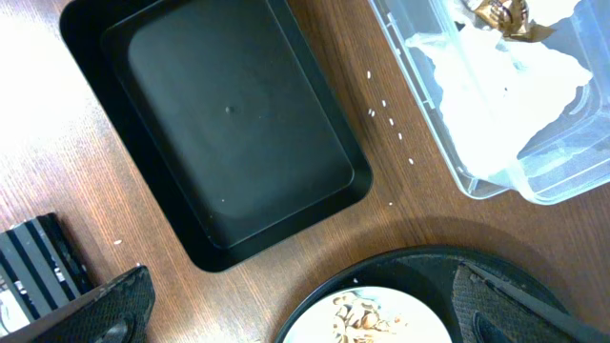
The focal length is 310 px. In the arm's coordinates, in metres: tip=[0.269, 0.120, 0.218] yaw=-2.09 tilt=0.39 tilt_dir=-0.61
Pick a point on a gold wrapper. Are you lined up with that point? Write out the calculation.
Gold wrapper: at (507, 18)
Going straight down, the gripper lands at: (296, 190)
Error right in the picture: about 0.200 m
Error up in the picture: about 0.168 m
Picture right, in the arm's axes = (cos(yaw), sin(yaw)) = (cos(-2.09), sin(-2.09)) = (-0.496, -0.868)
Picture up, in the arm's axes = (-sin(yaw), cos(yaw)) = (0.868, -0.496)
Move = error right * picture right + error up * picture up = 0.200 * (-0.496, -0.868) + 0.168 * (0.868, -0.496) = (0.047, -0.257) m
Goal = tip + move = (0.269, 0.120) + (0.047, -0.257) = (0.316, -0.137) m
Distance to move = sqrt(0.047^2 + (-0.257)^2) = 0.261 m
Lined up (within 0.02 m)? 0.261 >= 0.02, so no
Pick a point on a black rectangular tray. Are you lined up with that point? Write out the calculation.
Black rectangular tray: at (200, 68)
Going straight down, the gripper lands at: (296, 190)
Error right in the picture: about -0.096 m
Error up in the picture: about 0.122 m
Picture right, in the arm's axes = (cos(yaw), sin(yaw)) = (cos(-2.09), sin(-2.09)) = (-0.496, -0.868)
Picture up, in the arm's axes = (-sin(yaw), cos(yaw)) = (0.868, -0.496)
Move = error right * picture right + error up * picture up = -0.096 * (-0.496, -0.868) + 0.122 * (0.868, -0.496) = (0.154, 0.023) m
Goal = tip + move = (0.269, 0.120) + (0.154, 0.023) = (0.423, 0.143) m
Distance to move = sqrt(0.154^2 + 0.023^2) = 0.156 m
Lined up (within 0.02 m)? 0.156 >= 0.02, so no
